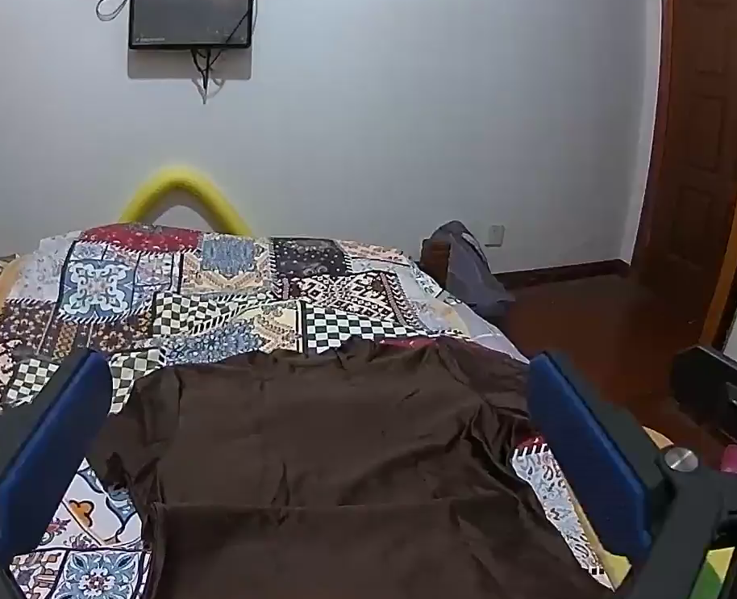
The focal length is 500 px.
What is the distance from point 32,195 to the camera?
1389mm

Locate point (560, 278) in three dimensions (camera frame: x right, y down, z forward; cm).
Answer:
(93.5, -7.3, 230.3)

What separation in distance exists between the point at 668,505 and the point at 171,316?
74.4 cm

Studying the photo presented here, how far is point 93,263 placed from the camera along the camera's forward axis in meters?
0.780

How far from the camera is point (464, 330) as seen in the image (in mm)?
792

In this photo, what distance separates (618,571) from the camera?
0.321 m

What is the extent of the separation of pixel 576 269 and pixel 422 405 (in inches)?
81.37

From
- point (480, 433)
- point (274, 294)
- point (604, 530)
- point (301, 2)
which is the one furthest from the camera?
point (301, 2)

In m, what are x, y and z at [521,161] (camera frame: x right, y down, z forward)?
(0.648, -0.551, 1.949)

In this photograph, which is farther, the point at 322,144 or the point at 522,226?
the point at 522,226

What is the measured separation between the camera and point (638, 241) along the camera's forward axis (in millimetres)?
2246

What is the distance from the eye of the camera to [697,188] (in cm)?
183.9

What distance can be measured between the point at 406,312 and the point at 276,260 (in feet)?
0.898

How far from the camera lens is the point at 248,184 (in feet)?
5.347

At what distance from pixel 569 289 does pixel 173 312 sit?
198.7 centimetres

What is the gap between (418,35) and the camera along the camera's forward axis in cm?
158.1

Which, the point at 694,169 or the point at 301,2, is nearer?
the point at 301,2
